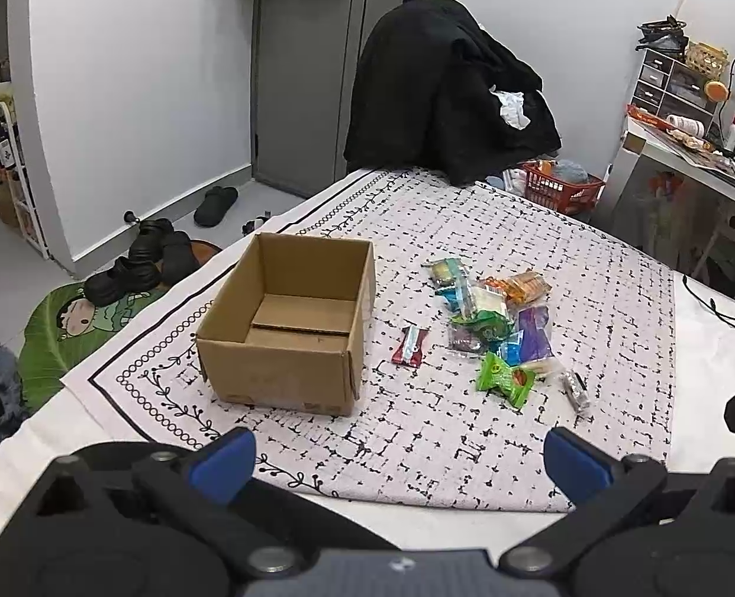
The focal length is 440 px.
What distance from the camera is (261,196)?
1809mm

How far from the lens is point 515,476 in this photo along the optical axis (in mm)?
391

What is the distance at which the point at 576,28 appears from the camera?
0.955 meters

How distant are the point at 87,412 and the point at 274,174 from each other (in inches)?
62.42

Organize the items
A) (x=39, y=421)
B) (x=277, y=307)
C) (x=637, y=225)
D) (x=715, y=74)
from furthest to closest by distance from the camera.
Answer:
(x=637, y=225)
(x=715, y=74)
(x=277, y=307)
(x=39, y=421)

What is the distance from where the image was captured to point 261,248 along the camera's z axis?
566 mm

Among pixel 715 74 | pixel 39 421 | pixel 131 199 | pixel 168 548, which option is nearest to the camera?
pixel 168 548

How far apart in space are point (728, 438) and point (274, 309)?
25.76 inches

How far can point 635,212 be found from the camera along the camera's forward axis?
1038 millimetres

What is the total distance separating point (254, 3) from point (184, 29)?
34.7 cm

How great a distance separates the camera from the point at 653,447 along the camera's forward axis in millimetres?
420

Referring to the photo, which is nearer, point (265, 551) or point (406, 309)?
point (265, 551)

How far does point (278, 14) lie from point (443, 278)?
1.415 m

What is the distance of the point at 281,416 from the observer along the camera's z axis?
45.4 centimetres

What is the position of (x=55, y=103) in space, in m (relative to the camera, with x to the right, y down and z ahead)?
(-0.940, -0.593, 0.976)

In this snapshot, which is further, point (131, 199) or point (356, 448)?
point (131, 199)

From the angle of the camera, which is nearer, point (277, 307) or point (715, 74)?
point (277, 307)

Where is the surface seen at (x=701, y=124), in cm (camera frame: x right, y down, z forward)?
(78.8, -43.9, 77.1)

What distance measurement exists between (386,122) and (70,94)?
3.259 ft

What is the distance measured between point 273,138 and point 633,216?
141.5 cm

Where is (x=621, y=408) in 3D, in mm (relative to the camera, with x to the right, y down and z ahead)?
(311, 133, 465)

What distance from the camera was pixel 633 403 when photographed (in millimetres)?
470

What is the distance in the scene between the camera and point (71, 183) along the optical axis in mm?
1148
